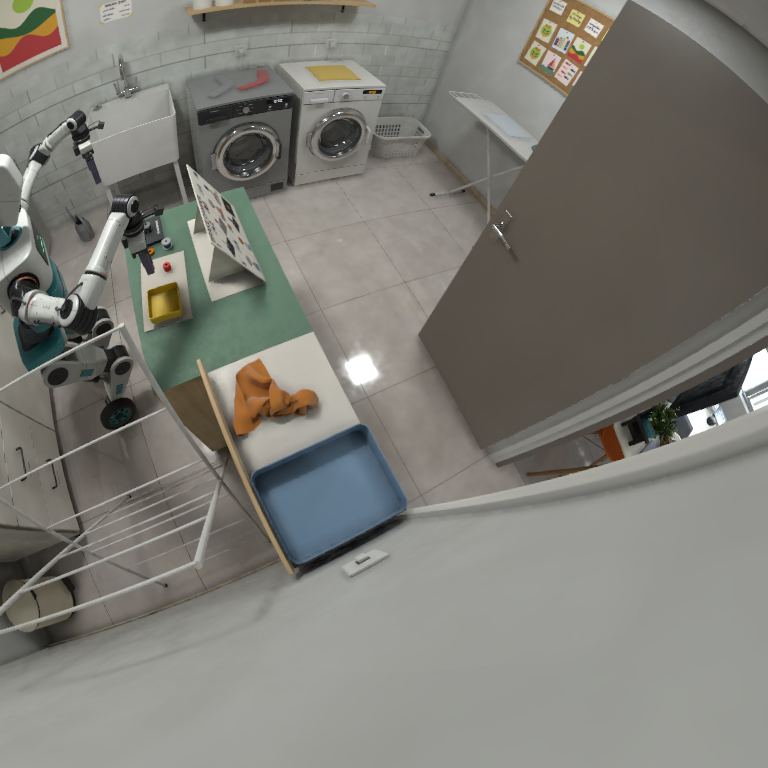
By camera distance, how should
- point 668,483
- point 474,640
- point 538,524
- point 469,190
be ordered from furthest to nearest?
point 469,190 > point 538,524 > point 668,483 > point 474,640

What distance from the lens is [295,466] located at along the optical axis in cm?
95.6

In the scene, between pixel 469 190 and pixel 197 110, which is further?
pixel 469 190

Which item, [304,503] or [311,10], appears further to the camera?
[311,10]

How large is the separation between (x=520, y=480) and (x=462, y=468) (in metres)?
0.387

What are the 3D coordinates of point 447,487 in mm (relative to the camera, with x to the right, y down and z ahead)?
(341, 556, 1900)

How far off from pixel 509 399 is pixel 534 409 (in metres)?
0.158

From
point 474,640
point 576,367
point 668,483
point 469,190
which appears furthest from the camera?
point 469,190

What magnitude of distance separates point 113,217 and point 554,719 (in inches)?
42.37

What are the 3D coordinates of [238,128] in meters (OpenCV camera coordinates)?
(-0.878, -1.541, 1.721)

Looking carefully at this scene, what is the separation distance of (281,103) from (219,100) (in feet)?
1.269

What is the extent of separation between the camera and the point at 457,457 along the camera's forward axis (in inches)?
77.81

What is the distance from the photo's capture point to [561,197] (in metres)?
0.992

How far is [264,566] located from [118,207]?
1.516 metres

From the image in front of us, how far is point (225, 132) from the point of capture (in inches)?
67.79

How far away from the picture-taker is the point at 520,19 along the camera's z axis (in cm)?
156.4

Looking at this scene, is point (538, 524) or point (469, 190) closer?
point (538, 524)

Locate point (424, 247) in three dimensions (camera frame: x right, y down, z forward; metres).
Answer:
(0.292, -0.983, 2.511)

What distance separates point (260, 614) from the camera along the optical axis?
1.801 feet

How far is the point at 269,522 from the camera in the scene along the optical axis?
2.822 feet

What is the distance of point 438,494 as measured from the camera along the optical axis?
1874 millimetres

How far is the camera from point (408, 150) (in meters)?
2.844

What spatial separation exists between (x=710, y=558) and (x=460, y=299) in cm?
167.3
